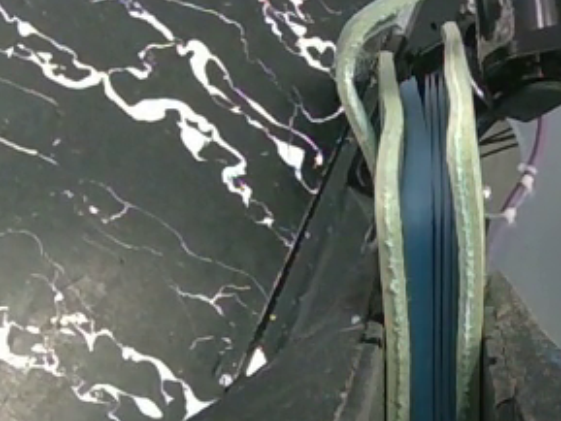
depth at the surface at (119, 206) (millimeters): 434
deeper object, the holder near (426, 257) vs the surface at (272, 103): surface at (272, 103)
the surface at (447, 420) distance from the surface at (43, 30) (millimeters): 376
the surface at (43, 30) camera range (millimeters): 437
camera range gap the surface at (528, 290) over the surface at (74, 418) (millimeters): 190
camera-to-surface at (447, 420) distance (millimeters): 105
